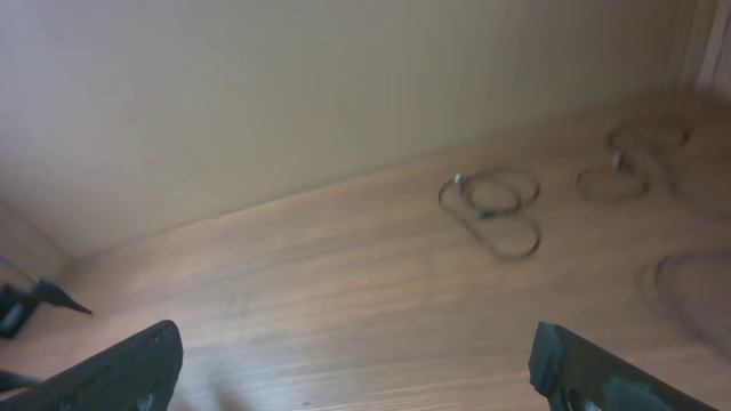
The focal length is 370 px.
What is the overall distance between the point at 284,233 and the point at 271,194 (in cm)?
15.8

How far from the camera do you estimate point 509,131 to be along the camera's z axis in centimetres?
81.0

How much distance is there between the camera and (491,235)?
0.609 meters

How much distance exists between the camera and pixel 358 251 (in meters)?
0.684

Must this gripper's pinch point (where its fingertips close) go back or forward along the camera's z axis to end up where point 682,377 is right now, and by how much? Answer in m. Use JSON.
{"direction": "forward", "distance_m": 0.287}

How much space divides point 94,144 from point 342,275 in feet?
2.124

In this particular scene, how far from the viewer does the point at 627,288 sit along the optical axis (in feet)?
1.535

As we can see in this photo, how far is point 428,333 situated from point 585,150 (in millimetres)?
466

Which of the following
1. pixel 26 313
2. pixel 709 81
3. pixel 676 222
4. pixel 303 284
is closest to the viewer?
pixel 26 313

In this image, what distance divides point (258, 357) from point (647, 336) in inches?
20.46

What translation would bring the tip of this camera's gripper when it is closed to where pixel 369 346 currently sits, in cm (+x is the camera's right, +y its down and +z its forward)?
(1.1, 16.8, 43.4)

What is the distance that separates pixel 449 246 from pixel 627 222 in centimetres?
26.2

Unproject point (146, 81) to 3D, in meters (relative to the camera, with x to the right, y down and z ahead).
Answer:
(-0.431, -0.246, 0.735)

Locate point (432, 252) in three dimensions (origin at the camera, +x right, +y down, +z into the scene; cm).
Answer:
(11.8, 8.2, 62.3)

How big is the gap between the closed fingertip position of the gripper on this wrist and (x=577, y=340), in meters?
0.050

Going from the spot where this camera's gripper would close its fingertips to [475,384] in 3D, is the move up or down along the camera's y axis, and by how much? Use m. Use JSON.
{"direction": "down", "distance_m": 0.182}

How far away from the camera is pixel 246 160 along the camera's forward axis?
855 millimetres

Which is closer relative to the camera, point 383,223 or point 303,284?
point 303,284

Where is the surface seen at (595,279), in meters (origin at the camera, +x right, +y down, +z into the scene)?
(0.312, 0.100, 0.491)

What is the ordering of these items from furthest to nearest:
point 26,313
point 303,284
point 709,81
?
point 709,81
point 303,284
point 26,313

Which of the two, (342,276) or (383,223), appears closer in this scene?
(342,276)

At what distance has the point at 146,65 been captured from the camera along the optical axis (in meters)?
0.716

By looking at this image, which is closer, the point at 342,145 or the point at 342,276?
the point at 342,276

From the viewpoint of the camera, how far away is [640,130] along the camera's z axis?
2.231 feet

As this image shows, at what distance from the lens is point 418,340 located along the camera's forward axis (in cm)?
51.0

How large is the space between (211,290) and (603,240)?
0.691 meters

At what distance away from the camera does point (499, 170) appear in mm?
724
